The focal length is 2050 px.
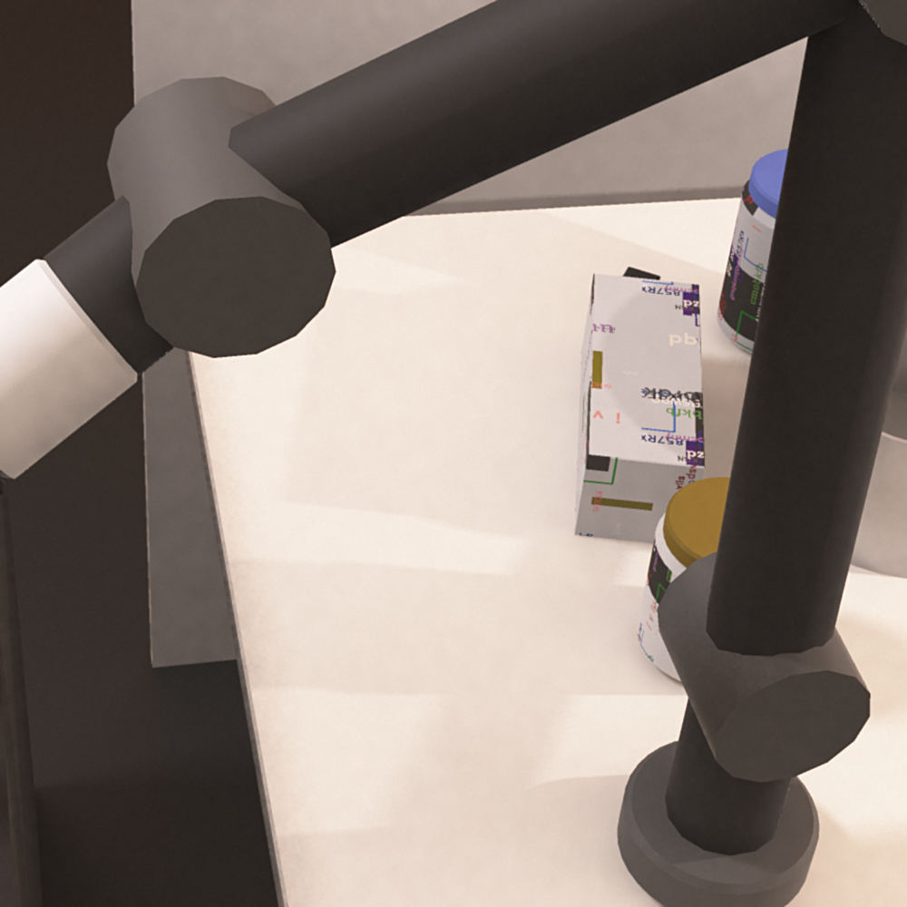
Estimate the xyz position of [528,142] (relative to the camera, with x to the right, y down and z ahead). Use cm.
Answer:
(3.0, -12.5, 82.4)

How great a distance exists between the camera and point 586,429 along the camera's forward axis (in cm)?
135.1

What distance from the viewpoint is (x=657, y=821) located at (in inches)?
44.98

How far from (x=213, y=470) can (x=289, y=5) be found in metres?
0.46

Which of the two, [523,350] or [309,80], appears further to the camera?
[309,80]

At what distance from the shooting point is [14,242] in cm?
265.2

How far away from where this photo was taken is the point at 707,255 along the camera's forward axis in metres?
1.61

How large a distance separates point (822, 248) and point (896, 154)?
0.181 feet

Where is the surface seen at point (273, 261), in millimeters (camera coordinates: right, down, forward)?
(-75, -80, 857)

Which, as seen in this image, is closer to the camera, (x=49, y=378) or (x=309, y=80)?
(x=49, y=378)

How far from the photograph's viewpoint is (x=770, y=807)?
1109 mm

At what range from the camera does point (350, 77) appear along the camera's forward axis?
0.84 metres

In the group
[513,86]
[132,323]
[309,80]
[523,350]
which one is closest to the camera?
[513,86]

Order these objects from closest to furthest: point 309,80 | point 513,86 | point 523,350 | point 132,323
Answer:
point 513,86 < point 132,323 < point 523,350 < point 309,80

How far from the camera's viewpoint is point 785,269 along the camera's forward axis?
879mm

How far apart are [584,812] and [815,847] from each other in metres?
0.13

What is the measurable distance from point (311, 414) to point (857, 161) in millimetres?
665

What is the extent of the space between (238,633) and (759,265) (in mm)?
470

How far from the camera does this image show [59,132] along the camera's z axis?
2847mm

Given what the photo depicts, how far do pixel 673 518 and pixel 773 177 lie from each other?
34.1 centimetres

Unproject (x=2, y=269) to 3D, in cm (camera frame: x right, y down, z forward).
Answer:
(-57.4, -23.4, 260.8)

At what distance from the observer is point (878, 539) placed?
1.34 m
